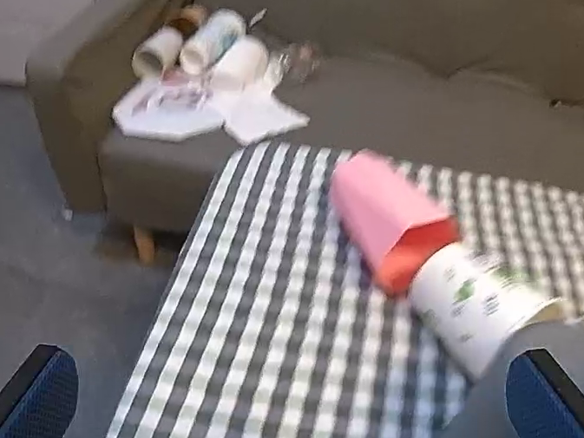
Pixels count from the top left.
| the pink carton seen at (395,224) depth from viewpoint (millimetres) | 332 |
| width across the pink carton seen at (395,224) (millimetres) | 57 |
